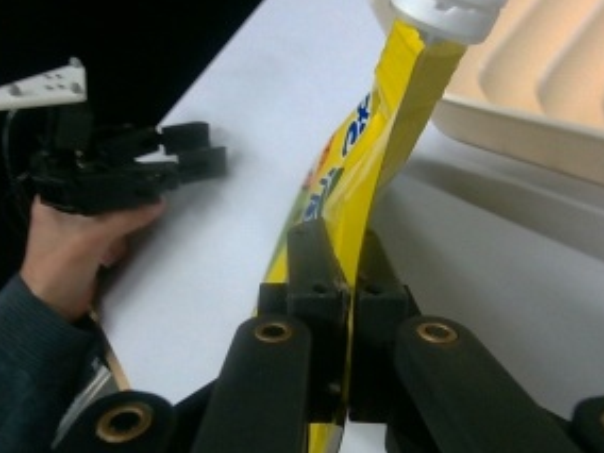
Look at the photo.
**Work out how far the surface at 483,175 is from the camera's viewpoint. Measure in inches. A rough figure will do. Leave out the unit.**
10

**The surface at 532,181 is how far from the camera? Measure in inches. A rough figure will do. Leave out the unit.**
9

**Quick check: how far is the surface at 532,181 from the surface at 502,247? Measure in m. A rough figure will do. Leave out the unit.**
0.04

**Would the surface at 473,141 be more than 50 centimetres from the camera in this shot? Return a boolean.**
False

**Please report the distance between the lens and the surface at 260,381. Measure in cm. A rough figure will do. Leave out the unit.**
6

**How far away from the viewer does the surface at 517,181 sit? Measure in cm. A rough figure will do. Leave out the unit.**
23

